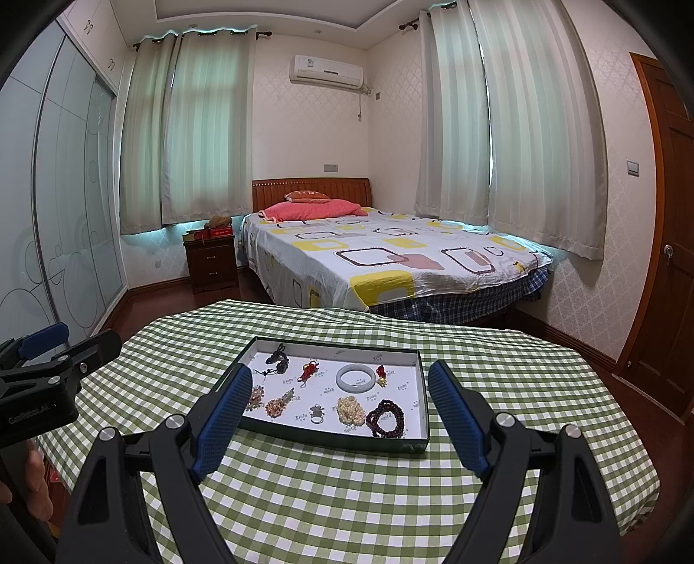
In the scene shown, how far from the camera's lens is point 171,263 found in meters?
2.299

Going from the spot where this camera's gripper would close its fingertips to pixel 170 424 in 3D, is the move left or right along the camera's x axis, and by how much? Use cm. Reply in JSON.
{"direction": "left", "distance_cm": 5.8}

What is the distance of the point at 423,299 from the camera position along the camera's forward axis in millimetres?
851

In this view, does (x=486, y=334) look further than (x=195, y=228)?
No

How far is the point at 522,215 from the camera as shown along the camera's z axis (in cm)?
137.2

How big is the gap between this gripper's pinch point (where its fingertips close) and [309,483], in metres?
0.243

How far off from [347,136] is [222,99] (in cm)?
149.8

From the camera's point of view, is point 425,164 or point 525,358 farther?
point 425,164

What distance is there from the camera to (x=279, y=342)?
0.529 meters

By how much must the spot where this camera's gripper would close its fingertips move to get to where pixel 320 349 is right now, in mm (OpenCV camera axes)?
(-35, 65, 386)

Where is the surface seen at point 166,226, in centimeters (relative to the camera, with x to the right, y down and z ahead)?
(-164.6, -69.0, 211.1)

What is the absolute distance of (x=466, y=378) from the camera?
44.7 centimetres

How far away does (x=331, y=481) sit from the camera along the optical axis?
0.275m

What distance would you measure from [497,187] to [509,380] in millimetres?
1634

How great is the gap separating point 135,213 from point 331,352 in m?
2.510

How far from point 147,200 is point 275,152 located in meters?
1.391

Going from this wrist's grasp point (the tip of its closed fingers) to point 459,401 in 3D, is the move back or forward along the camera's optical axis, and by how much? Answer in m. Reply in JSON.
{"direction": "back", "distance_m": 0.040}

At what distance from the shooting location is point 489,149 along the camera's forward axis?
1.500 m

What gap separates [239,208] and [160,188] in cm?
83.4

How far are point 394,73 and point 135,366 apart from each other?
10.731 ft

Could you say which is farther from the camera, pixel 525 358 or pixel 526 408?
pixel 525 358

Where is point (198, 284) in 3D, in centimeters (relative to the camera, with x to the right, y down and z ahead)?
(-126.1, -11.9, 217.4)

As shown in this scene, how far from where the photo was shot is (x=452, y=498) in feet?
0.766

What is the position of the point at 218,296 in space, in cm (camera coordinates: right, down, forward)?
(-102.0, -0.9, 211.6)

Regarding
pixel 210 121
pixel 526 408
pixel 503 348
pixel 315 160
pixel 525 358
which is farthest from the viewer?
pixel 315 160

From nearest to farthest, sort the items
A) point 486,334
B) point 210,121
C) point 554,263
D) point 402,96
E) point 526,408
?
1. point 526,408
2. point 486,334
3. point 554,263
4. point 210,121
5. point 402,96

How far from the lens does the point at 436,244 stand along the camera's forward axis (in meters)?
1.275
